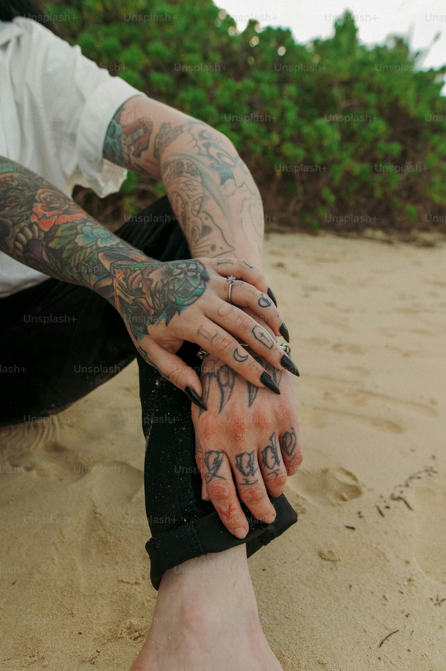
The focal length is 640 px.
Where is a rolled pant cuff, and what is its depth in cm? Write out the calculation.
Position in the image: (212, 538)
Edge pixels: (150, 557), (295, 514)
Span in pixels = sqrt((295 - 150)^2 + (557 - 514)^2) = 151 px
Physical span: about 16.0 cm
Distance from the camera = focal length * physical span / span in pixels = 640 * 16.0 / 151 = 67.8 cm
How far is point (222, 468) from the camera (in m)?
0.69
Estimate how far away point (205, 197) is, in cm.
87.6
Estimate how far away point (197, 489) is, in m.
0.70
